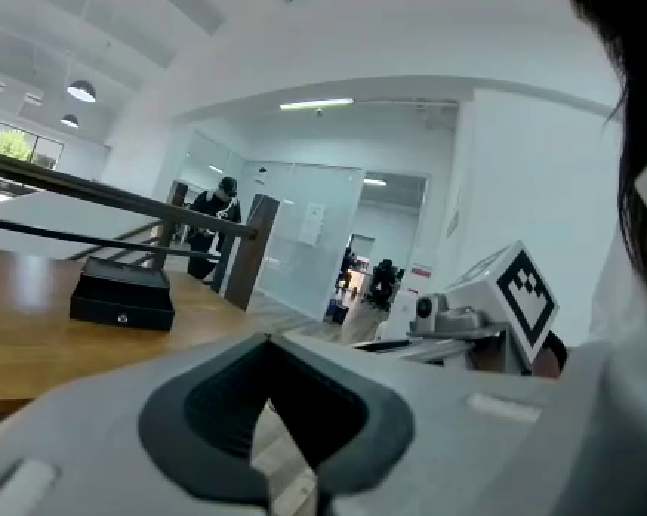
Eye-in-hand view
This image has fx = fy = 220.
(1) Where in the image can you see the black box?
Solution: x=123, y=293
(2) Which has more distance from the camera: the point at x=295, y=92 or the point at x=219, y=27?
Solution: the point at x=219, y=27
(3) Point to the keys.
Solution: no keys in this image
(4) Is the point at x=128, y=253 or the point at x=209, y=302 the nearer one?
Solution: the point at x=209, y=302
